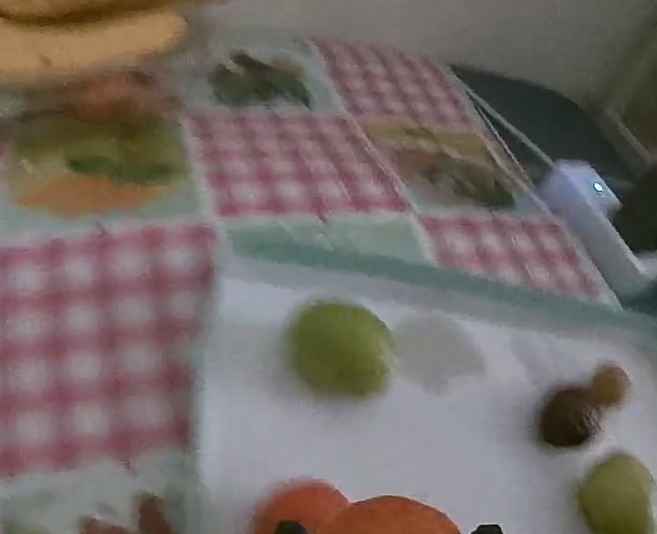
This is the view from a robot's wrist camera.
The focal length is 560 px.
[INFO] the point at (643, 395) depth (from camera): 30.9 cm
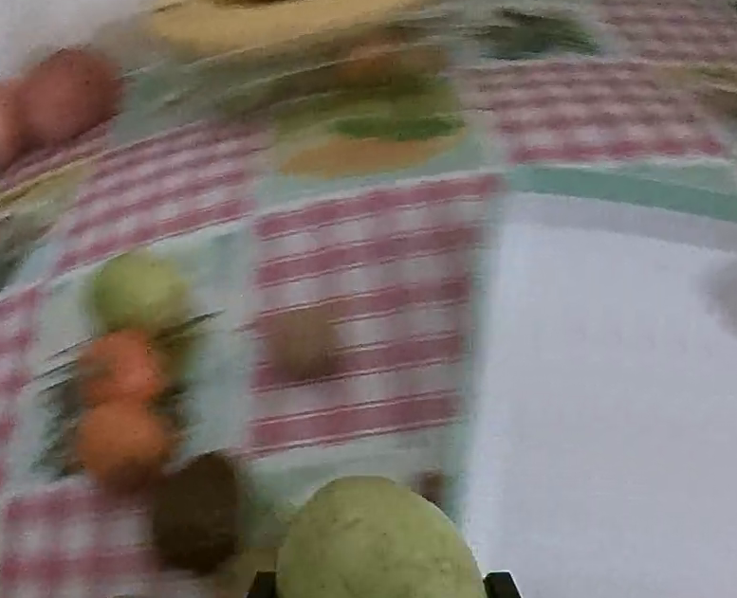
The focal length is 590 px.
[INFO] the point at (124, 460) depth (from camera): 18.6 cm
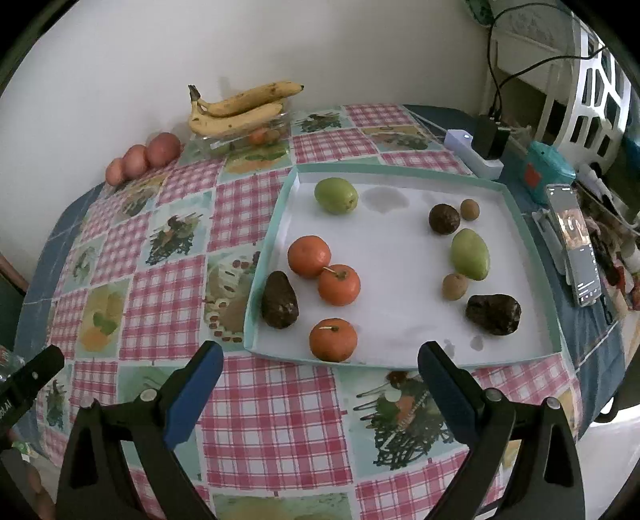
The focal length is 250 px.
[INFO] the point at (270, 422) depth (from camera): 17.0 cm
